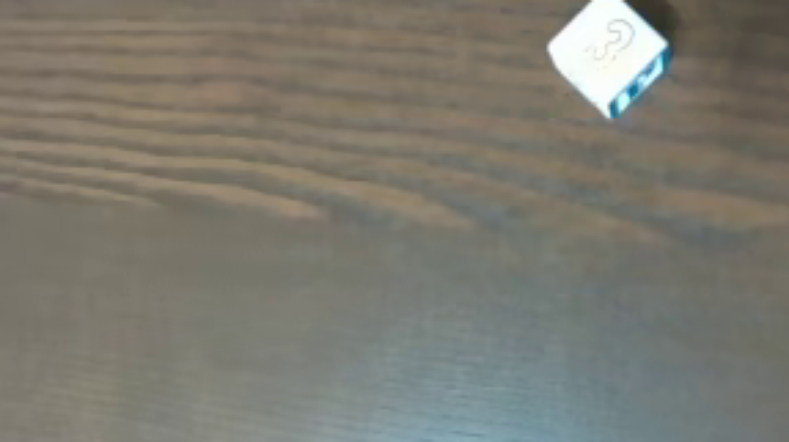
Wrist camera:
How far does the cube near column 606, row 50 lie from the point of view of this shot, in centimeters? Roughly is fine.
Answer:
31 cm or so.
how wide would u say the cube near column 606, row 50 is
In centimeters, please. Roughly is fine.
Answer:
The cube near column 606, row 50: about 3 cm.
